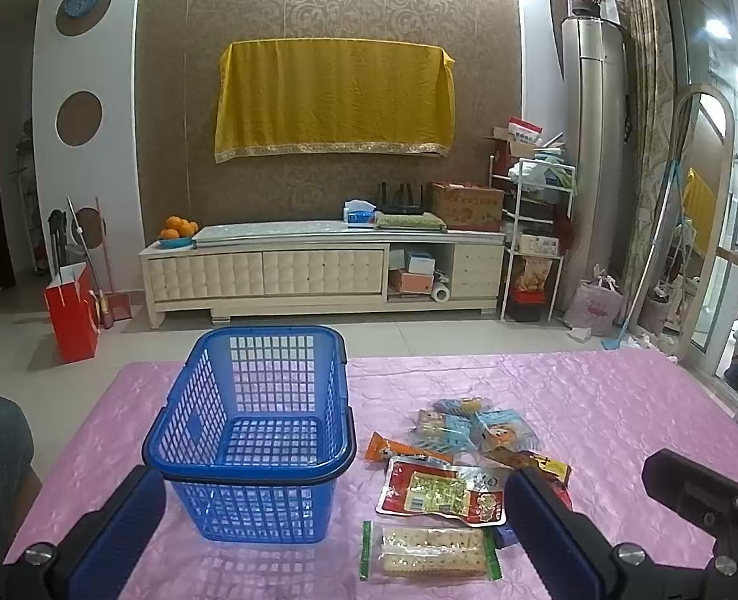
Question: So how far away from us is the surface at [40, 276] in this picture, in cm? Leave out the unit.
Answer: 245.4

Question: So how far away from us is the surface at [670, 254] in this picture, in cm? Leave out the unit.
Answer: 210.1

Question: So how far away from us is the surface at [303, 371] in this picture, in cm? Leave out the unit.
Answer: 50.8

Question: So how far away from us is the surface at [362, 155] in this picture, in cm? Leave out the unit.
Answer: 193.9

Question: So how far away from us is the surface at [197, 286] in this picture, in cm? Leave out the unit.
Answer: 168.6

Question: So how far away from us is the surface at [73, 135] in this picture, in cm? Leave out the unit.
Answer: 156.9

